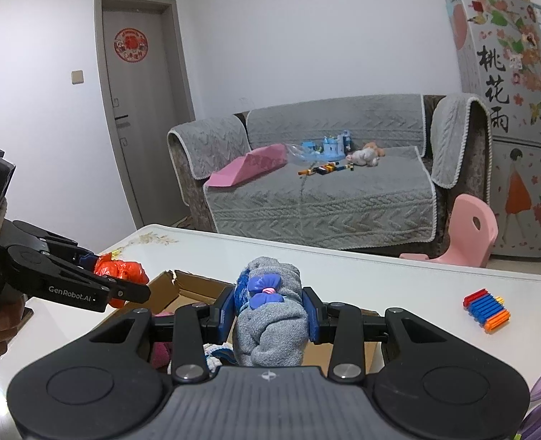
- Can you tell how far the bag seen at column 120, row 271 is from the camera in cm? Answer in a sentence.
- I'd estimate 22.3 cm.
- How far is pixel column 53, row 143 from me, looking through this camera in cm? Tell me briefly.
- Estimated at 111.7 cm.
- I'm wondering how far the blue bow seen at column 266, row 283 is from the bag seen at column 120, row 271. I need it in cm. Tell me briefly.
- Approximately 17.4 cm.
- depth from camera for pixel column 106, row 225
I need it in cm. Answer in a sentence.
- Pixel column 106, row 225 sits about 149.5 cm away.
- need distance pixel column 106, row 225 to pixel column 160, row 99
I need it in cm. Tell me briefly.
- Straight line: 108.2 cm.
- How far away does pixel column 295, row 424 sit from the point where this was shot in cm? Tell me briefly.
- Estimated at 3.9 cm.
